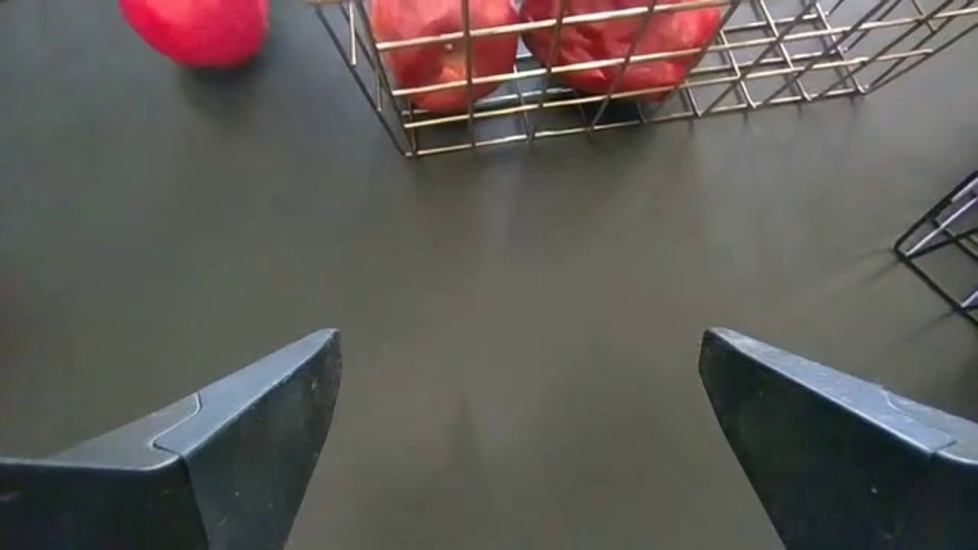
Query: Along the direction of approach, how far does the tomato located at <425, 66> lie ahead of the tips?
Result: 13.4 centimetres.
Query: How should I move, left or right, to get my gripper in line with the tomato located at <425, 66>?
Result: Left.
